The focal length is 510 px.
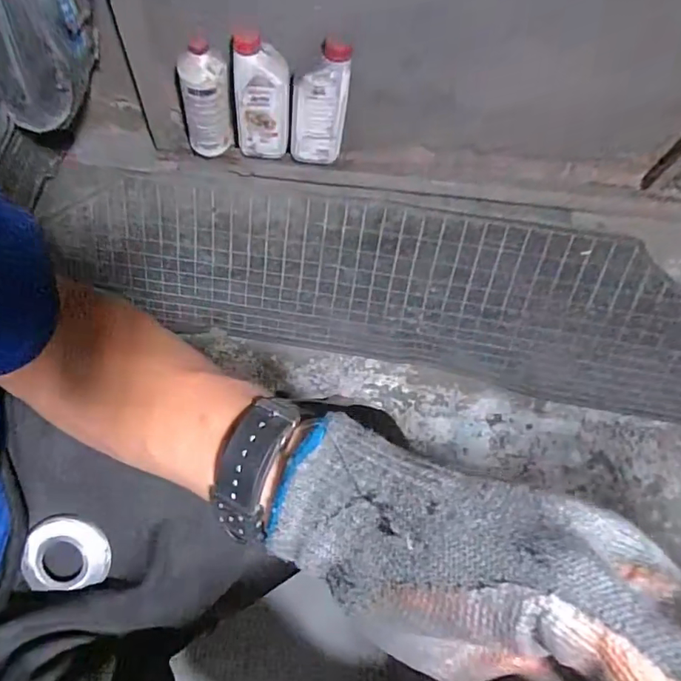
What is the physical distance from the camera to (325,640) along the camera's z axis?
76.3 cm

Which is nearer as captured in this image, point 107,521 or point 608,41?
point 107,521

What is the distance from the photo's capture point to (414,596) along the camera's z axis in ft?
0.532

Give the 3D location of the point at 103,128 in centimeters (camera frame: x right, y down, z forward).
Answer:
(-51.7, -45.4, 106.4)

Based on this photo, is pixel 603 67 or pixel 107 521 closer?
pixel 107 521

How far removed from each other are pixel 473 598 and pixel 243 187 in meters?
1.039

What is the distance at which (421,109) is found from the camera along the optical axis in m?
1.060

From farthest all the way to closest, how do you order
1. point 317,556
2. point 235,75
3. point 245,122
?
point 245,122
point 235,75
point 317,556

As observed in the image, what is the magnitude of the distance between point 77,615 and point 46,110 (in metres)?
0.775

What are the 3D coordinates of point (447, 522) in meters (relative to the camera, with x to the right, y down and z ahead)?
(0.032, 0.058, 0.163)

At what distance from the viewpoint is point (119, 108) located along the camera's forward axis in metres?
1.030

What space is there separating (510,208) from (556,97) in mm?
197

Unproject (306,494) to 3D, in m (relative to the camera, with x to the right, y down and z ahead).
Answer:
(-0.014, 0.061, 0.194)

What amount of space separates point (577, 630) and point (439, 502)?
4.8cm

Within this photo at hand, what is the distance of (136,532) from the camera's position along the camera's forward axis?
0.366m

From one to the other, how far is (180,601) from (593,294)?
96.5 centimetres

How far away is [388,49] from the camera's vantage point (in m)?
0.975

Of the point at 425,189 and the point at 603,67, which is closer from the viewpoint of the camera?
the point at 603,67

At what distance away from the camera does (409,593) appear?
0.163 metres

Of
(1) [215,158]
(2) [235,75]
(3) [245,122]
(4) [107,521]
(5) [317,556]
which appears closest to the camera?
(5) [317,556]

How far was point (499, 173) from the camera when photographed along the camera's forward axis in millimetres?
1115

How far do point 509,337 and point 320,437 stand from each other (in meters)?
0.881

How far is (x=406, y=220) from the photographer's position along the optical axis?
3.549 feet
